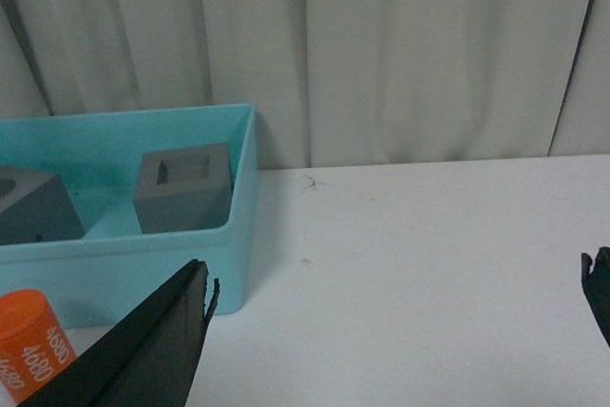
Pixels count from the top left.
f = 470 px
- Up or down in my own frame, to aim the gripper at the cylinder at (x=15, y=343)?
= down
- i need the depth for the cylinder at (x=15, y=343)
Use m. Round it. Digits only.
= 0.31
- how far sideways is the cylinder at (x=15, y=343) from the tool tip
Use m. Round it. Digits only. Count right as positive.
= -0.22
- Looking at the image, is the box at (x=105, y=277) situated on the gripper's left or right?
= left
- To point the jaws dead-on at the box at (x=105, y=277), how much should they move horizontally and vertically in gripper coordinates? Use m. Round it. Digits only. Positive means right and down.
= [-0.20, 0.20]
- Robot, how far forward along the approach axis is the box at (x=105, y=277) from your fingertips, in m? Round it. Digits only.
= 0.20
